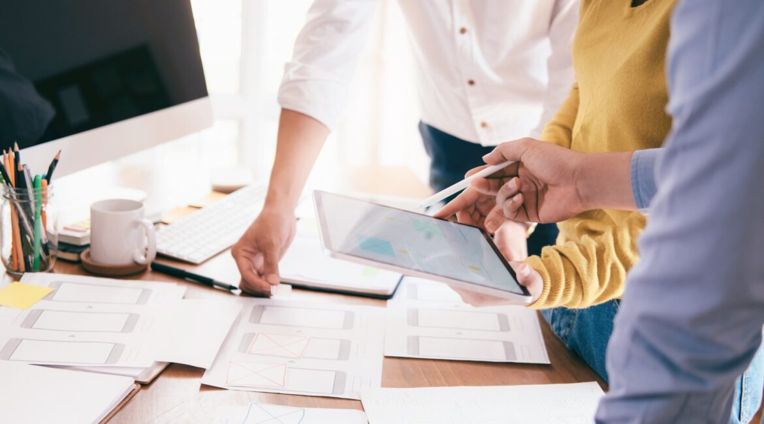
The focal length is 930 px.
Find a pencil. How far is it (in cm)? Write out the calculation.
Pixel: (23, 213)
Edges: (17, 151), (27, 269)
Size in pixels = √((27 - 17)² + (269 - 151)²) = 118 px
Physical size ≈ 15.1 cm
Depth = focal length · physical size / size in pixels = 930 · 15.1 / 118 = 119.0 cm
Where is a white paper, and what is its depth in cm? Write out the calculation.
Pixel: (301, 349)
Edges: (219, 354), (382, 343)
Size in pixels = √((382 - 219)² + (354 - 343)²) = 163 px
Physical size ≈ 19.3 cm
Depth = focal length · physical size / size in pixels = 930 · 19.3 / 163 = 110.1 cm
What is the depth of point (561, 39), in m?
1.54
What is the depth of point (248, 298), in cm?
120.0
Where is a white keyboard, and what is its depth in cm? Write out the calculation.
Pixel: (211, 226)
Edges: (162, 254), (266, 188)
Size in pixels = √((266 - 162)² + (254 - 188)²) = 123 px
Physical size ≈ 18.6 cm
Depth = focal length · physical size / size in pixels = 930 · 18.6 / 123 = 140.6 cm
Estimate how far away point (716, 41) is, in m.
0.67
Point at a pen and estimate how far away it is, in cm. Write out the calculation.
Pixel: (462, 184)
Edges: (416, 207), (512, 160)
Size in pixels = √((512 - 416)² + (207 - 160)²) = 107 px
Physical size ≈ 13.4 cm
Depth = focal length · physical size / size in pixels = 930 · 13.4 / 107 = 116.5 cm
